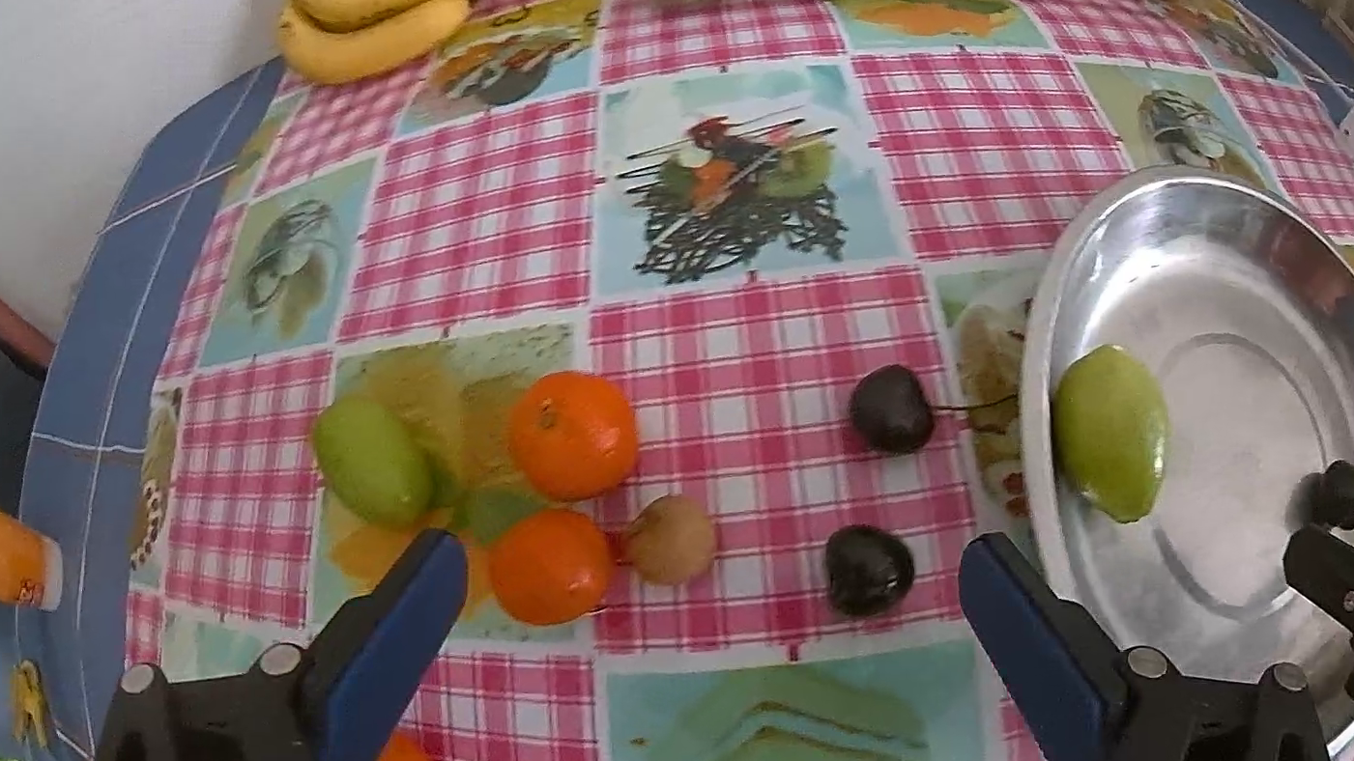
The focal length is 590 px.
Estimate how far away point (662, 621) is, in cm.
16.7
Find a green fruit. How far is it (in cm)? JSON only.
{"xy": [1109, 405], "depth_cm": 14.3}
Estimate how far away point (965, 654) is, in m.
0.150
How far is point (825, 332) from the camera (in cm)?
20.0
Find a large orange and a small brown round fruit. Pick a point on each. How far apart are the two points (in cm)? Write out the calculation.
Large orange: at (571, 427), depth: about 16.4 cm
Small brown round fruit: at (668, 545), depth: about 15.7 cm
Offset across the image: about 4.2 cm
Depth offset = 16.4 - 15.7 = 0.7 cm
Straight-line distance = sqrt(offset across the image^2 + depth offset^2) = sqrt(4.2^2 + 0.7^2) = 4.3 cm
